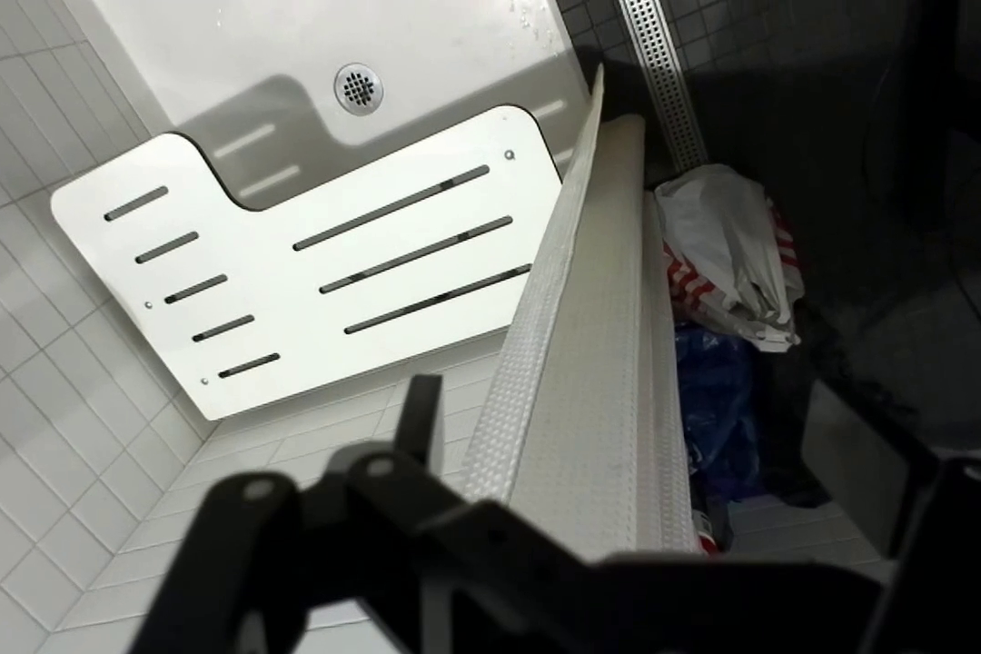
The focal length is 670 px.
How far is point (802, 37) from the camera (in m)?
1.380
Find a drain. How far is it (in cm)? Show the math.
Location: (358, 89)
Opposite edges: (340, 104), (376, 75)
Span in the image = sqrt((376 - 340)^2 + (104 - 75)^2) = 46 px
Real span: about 11.2 cm
Depth = focal length * real span / span in the image = 670 * 11.2 / 46 = 163.1 cm
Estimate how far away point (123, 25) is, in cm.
153.1
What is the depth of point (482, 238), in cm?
112.4
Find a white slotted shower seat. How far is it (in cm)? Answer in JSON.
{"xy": [293, 264], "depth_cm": 121.3}
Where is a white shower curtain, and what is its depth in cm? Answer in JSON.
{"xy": [579, 381], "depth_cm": 55.7}
